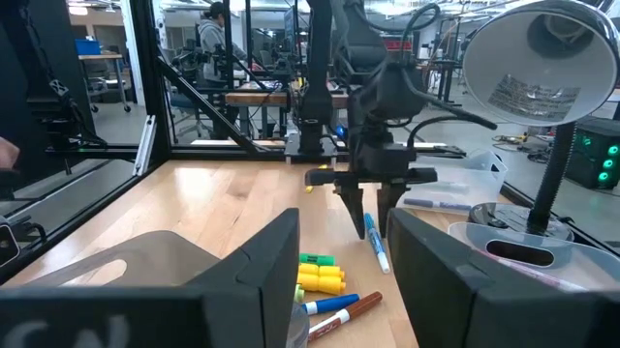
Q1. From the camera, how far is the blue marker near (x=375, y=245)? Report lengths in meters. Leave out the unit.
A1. 0.439

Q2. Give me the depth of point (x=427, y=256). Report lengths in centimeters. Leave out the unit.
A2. 7.5

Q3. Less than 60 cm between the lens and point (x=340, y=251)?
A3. yes

